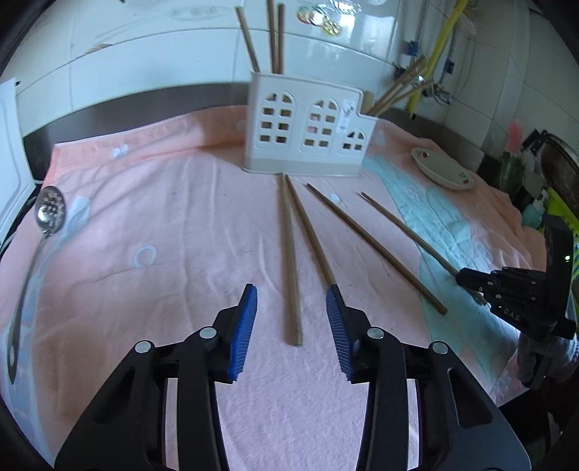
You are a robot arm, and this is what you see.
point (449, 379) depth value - 2 inches.
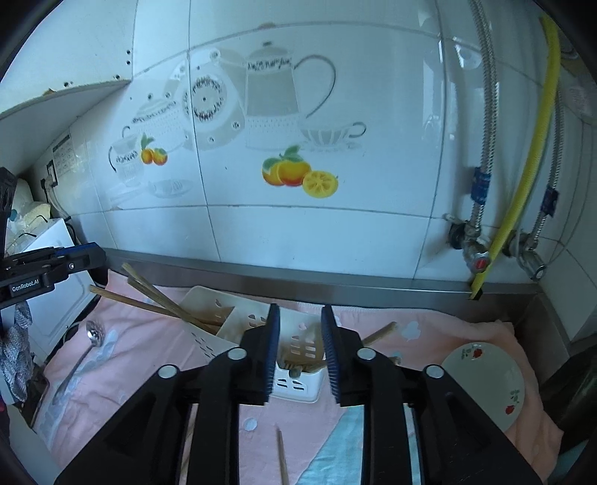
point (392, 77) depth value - 7 inches.
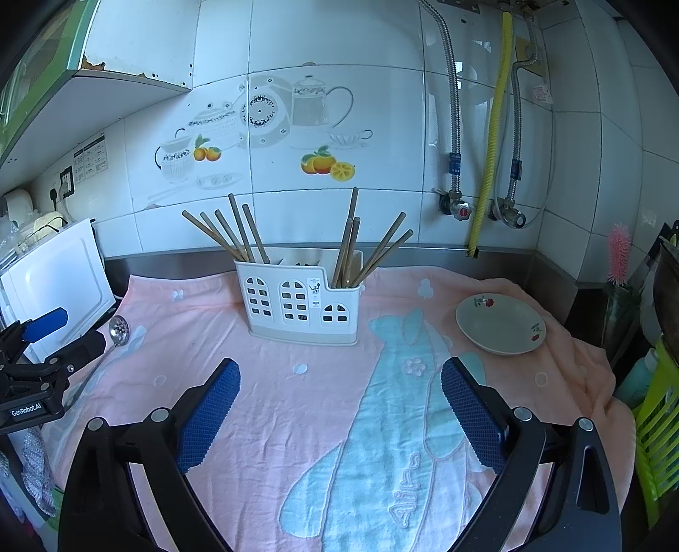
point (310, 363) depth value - 15 inches.
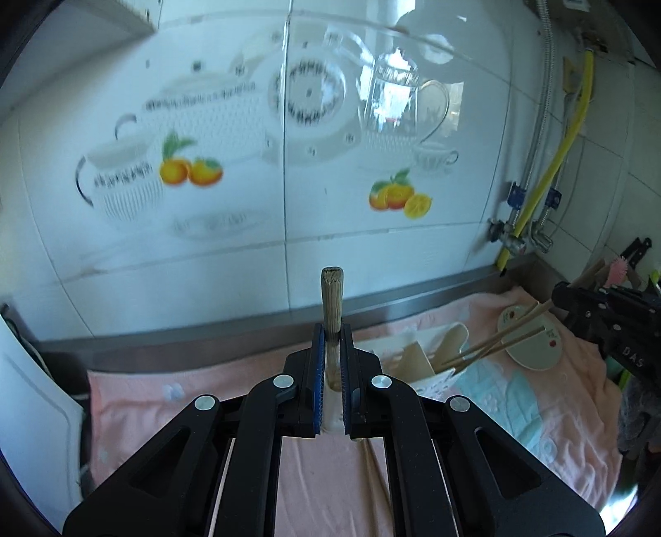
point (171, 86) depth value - 6 inches.
